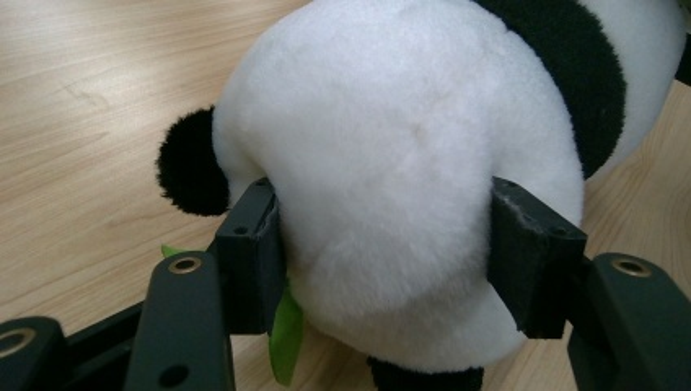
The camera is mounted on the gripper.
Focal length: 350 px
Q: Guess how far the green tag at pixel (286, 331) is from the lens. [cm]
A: I'd say 10.4 cm.
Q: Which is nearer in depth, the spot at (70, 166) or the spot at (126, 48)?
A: The spot at (70, 166) is closer to the camera.
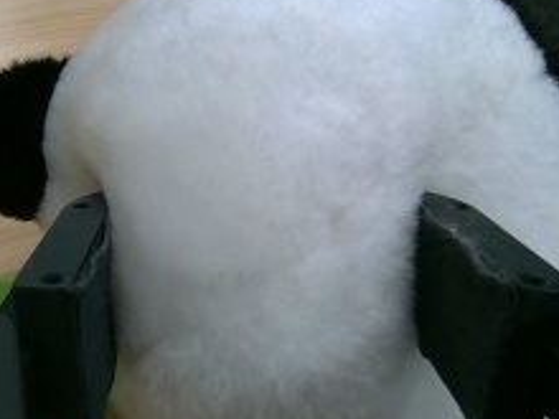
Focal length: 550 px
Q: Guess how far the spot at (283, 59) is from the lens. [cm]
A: I'd say 10.4 cm.
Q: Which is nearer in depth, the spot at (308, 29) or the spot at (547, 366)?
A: The spot at (547, 366) is closer to the camera.
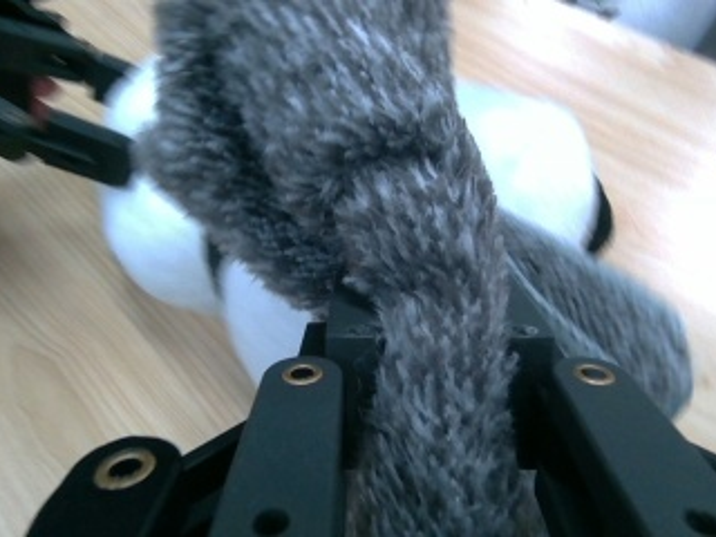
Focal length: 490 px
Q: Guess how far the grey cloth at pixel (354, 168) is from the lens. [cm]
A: I'd say 8.4 cm.
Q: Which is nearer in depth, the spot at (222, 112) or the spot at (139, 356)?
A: The spot at (222, 112) is closer to the camera.
